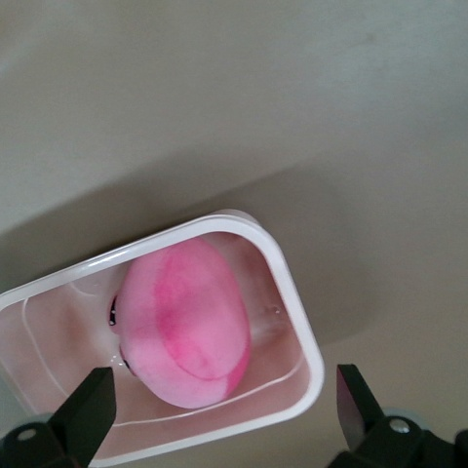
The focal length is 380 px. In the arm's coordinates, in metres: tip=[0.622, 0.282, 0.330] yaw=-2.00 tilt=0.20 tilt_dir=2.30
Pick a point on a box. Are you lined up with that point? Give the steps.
Box: pixel (293, 302)
Spot straight below the gripper: (254, 241)
Error right in the image ~ 0.037 m
Error up in the image ~ -0.061 m
Image right, in the arm's axes = (cos(yaw), sin(yaw)) = (cos(-2.00), sin(-2.00)) = (-0.416, -0.909)
Image up, in the arm's axes = (-sin(yaw), cos(yaw)) = (0.909, -0.416)
Move = error right * image right + error up * image up = 0.037 * (-0.416, -0.909) + (-0.061) * (0.909, -0.416) = (-0.071, -0.008) m
Goal = tip + move = (0.622, 0.282) + (-0.071, -0.008) = (0.551, 0.274) m
Distance to move = sqrt((-0.071)**2 + (-0.008)**2) = 0.071 m
Lined up (within 0.02 m)? 0.071 >= 0.02, so no
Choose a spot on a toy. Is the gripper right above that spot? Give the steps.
Toy: pixel (186, 322)
Spot straight below the gripper: (254, 241)
Error right in the image ~ -0.068 m
Error up in the image ~ -0.087 m
Image right, in the arm's axes = (cos(yaw), sin(yaw)) = (cos(-2.00), sin(-2.00)) = (-0.416, -0.909)
Image up, in the arm's axes = (-sin(yaw), cos(yaw)) = (0.909, -0.416)
Move = error right * image right + error up * image up = -0.068 * (-0.416, -0.909) + (-0.087) * (0.909, -0.416) = (-0.051, 0.098) m
Goal = tip + move = (0.622, 0.282) + (-0.051, 0.098) = (0.571, 0.380) m
Distance to move = sqrt((-0.051)**2 + 0.098**2) = 0.110 m
Lined up (within 0.02 m)? 0.110 >= 0.02, so no
